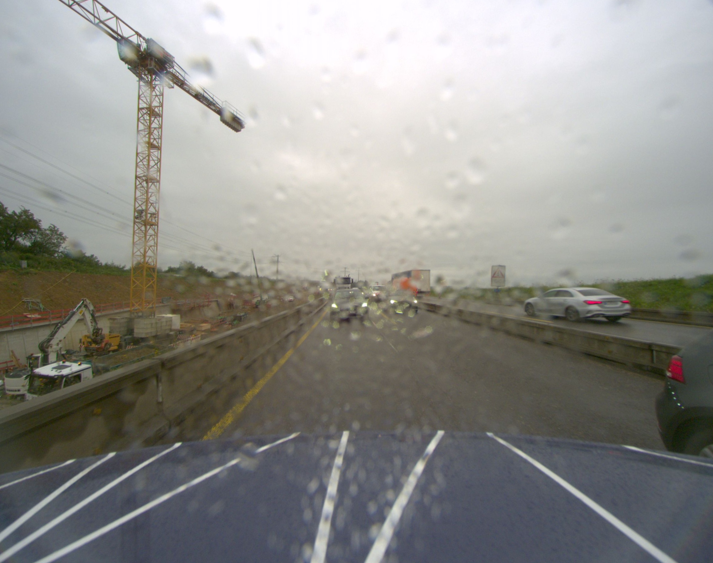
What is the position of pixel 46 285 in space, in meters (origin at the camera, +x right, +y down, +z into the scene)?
(-43.41, 0.61, 37.68)

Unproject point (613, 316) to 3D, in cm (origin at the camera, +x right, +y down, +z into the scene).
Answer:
(885, 122, 997)

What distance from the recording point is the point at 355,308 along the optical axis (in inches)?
480

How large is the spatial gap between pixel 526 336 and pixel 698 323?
668 cm

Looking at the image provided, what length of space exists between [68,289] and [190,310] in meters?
20.4

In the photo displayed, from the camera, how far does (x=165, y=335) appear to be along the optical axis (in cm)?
3333

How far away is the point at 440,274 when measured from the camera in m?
36.5

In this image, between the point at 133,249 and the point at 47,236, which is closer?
the point at 133,249

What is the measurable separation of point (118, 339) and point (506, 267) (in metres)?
39.2

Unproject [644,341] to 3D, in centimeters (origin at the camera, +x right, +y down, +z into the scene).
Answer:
(239, 50, 240)

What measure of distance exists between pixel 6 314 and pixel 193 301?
86.4ft

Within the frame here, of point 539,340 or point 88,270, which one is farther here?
point 88,270

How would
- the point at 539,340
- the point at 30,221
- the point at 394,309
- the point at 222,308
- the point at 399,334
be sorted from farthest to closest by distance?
the point at 222,308, the point at 30,221, the point at 394,309, the point at 399,334, the point at 539,340

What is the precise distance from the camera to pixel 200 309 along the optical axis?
61925 millimetres

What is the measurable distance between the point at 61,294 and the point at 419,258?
4977 centimetres

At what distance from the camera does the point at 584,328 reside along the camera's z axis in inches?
427

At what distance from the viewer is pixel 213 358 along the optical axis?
13.4ft

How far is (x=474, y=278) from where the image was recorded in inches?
1097

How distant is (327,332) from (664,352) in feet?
29.8

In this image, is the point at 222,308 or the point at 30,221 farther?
the point at 222,308

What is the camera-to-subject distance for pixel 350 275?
45572 millimetres

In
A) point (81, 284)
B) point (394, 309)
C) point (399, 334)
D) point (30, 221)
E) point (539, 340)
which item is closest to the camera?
point (539, 340)

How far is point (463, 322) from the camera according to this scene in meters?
12.6
